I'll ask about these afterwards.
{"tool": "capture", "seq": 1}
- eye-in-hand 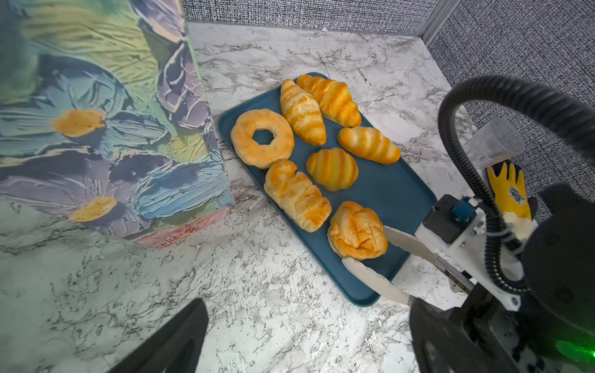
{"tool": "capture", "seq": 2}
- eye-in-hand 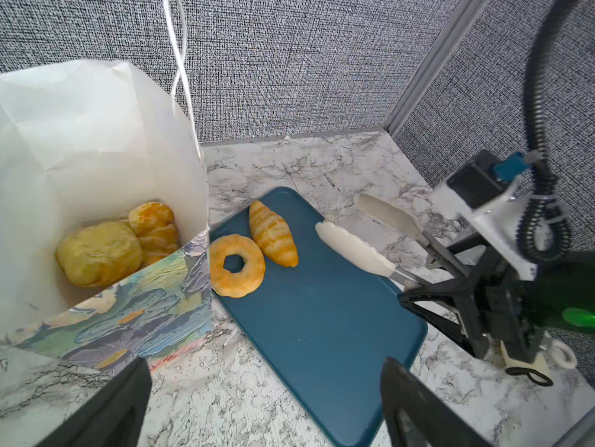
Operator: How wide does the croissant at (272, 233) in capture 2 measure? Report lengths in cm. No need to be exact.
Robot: 6
